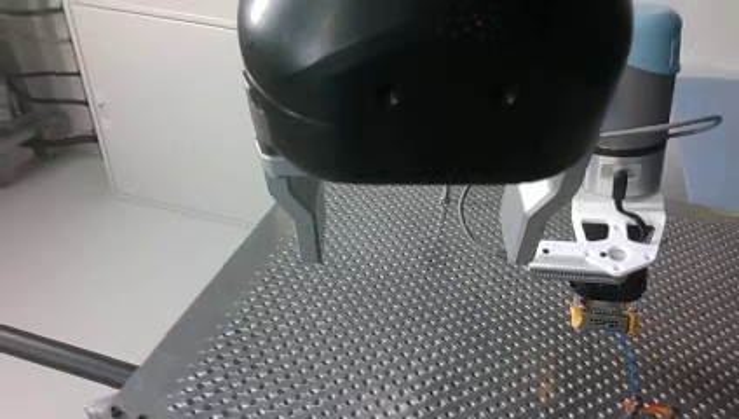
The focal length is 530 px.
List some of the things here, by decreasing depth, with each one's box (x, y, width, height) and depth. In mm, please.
black metal bar: [23, 133, 76, 15]; 2120 mm
white cabinet: [70, 3, 204, 222]; 1668 mm
black metal bar: [0, 325, 138, 64]; 590 mm
orange plastic part: [570, 307, 14, 23]; 577 mm
orange plastic part: [627, 311, 11, 26]; 559 mm

